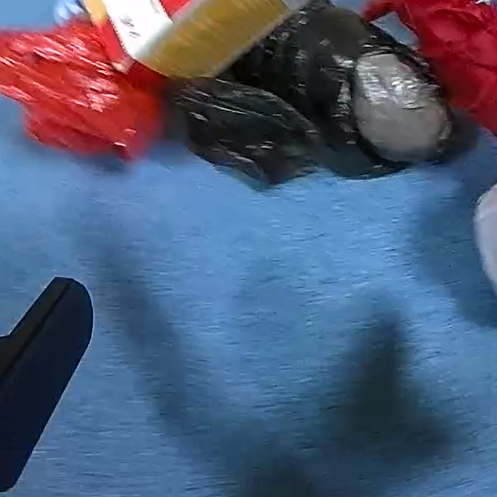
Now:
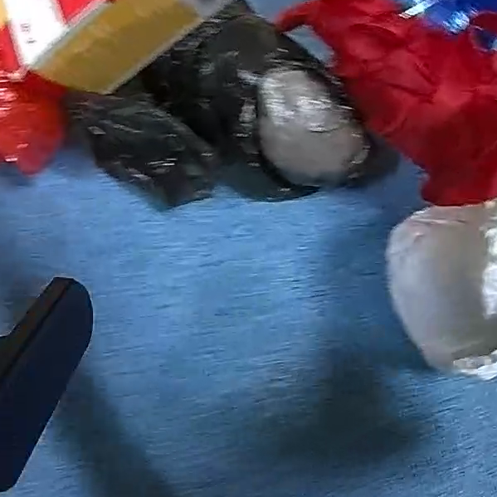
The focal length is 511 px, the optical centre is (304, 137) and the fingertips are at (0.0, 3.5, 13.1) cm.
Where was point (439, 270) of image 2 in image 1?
out of view
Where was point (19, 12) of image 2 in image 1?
[118, 7]
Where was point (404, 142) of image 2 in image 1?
[487, 117]
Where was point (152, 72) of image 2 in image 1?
[245, 63]
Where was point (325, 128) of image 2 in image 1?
[417, 105]
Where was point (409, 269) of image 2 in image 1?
out of view
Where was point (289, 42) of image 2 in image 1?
[375, 30]
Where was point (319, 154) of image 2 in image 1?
[411, 130]
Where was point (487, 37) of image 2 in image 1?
out of view
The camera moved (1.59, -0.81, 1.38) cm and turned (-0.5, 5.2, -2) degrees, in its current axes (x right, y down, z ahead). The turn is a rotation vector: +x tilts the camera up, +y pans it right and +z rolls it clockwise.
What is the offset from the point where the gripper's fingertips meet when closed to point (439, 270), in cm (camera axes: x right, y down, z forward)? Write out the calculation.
Same point in image 1: out of view, so can't triangulate
Depth ≈ 13.3 cm
Right of the camera ≈ 3.7 cm
Down from the camera ≈ 3.6 cm
Offset = (right, down, depth) - fingertips = (3.7, 3.6, 13.3) - (0.0, 3.5, 13.1) = (3.7, 0.1, 0.2) cm
Between the fingers? maybe
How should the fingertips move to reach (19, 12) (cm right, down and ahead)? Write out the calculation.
Same point in image 1: (118, 7)
Lens distortion: too large to triangulate
Depth ≈ 14.6 cm
Right of the camera ≈ -9.4 cm
Down from the camera ≈ -4.1 cm
Offset = (right, down, depth) - fingertips = (-9.4, -4.1, 14.6) - (0.0, 3.5, 13.1) = (-9.4, -7.6, 1.5) cm
Between the fingers? no
